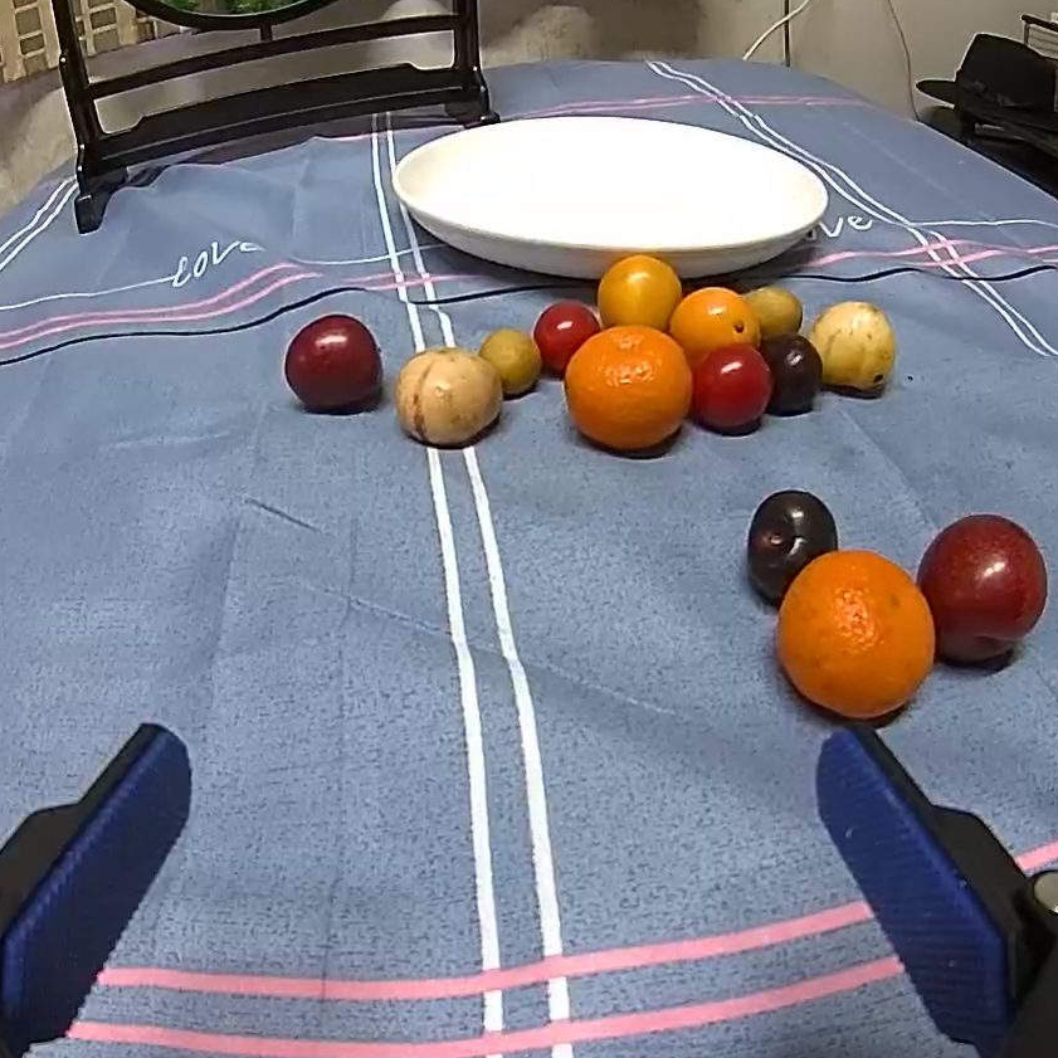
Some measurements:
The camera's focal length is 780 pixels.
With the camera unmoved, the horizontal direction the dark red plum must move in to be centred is right.
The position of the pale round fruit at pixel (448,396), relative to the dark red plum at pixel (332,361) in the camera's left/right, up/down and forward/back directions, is 2 inches to the right, 1 inch down and 1 inch back.
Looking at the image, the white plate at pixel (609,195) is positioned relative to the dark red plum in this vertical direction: up.
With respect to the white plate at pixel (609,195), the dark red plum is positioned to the left in the frame.
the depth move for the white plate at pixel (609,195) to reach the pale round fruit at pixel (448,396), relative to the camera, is closer
